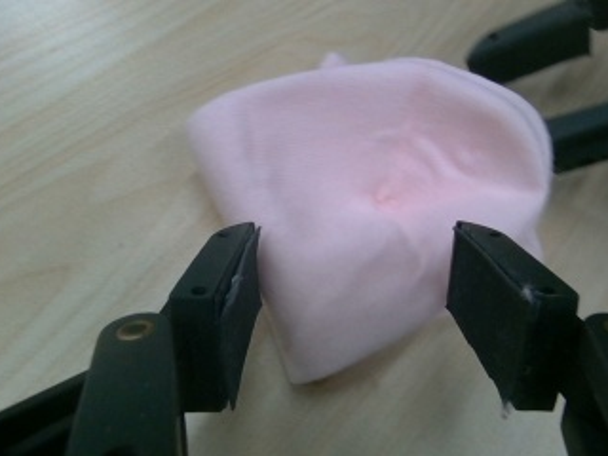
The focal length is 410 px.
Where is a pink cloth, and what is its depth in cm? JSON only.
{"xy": [356, 154], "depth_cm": 11.0}
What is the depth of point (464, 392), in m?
0.122
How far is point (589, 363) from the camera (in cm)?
6.2
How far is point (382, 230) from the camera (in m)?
0.098
